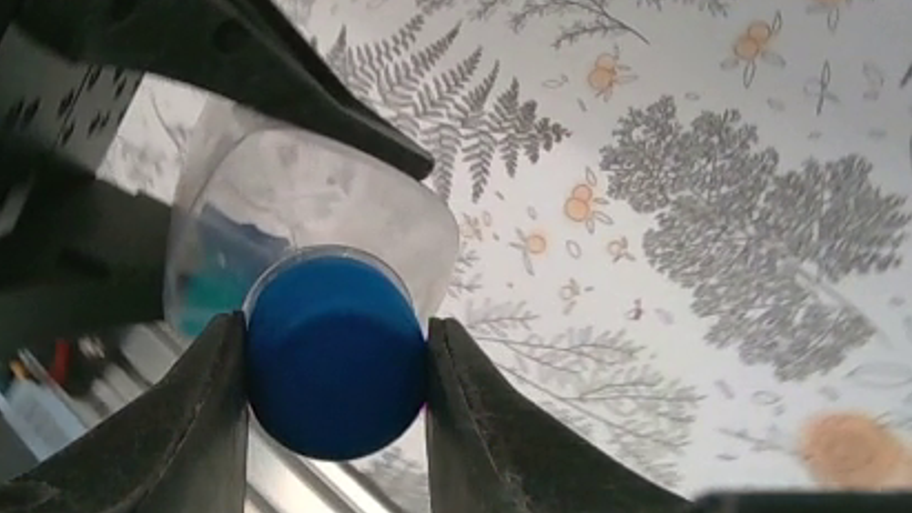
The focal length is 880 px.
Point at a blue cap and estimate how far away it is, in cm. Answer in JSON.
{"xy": [336, 347], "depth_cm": 13.2}
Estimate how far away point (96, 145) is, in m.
0.230
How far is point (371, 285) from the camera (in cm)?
13.7
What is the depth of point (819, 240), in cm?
33.8
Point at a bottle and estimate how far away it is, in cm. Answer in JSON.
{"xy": [296, 229], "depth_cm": 16.6}
